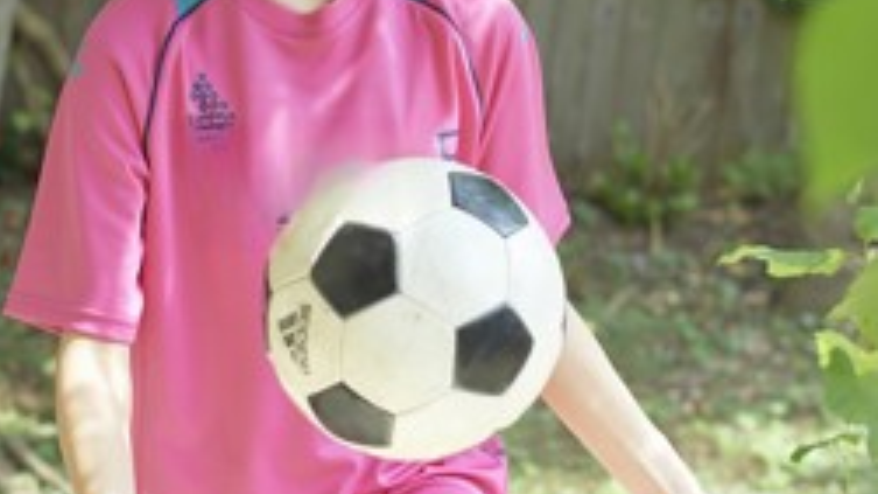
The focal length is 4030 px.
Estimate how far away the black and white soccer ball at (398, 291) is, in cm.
279.7
